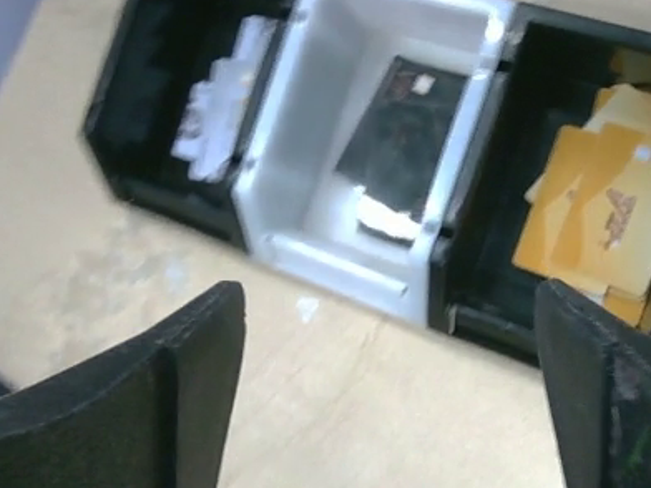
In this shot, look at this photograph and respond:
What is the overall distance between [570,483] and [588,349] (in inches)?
1.21

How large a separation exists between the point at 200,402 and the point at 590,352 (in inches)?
2.72

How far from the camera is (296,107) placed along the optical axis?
0.386m

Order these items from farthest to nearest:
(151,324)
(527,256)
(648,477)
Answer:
(151,324) > (527,256) > (648,477)

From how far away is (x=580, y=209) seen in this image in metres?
0.356

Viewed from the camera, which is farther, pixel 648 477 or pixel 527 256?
pixel 527 256

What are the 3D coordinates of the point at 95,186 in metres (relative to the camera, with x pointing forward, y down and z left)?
(0.522, -0.045, 0.177)

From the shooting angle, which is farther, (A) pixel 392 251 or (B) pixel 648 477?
(A) pixel 392 251

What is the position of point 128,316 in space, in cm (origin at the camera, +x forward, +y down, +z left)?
(50.2, 5.3, 14.5)

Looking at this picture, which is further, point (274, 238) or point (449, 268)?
point (274, 238)

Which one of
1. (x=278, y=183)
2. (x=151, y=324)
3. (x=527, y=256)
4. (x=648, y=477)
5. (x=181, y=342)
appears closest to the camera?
(x=648, y=477)

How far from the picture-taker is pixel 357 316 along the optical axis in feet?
1.403

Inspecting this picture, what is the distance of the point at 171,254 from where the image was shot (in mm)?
489

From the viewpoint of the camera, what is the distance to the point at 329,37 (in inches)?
15.37

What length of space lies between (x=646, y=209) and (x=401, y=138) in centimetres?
15.1

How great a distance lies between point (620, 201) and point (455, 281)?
0.103 meters

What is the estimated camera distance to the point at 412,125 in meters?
0.402

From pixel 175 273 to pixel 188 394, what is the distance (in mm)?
383

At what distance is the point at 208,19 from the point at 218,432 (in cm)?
40.2

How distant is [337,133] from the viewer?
43.3 centimetres

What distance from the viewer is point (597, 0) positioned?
0.377 m

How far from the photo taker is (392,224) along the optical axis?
0.405m

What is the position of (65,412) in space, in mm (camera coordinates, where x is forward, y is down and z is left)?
(80, 20, 30)
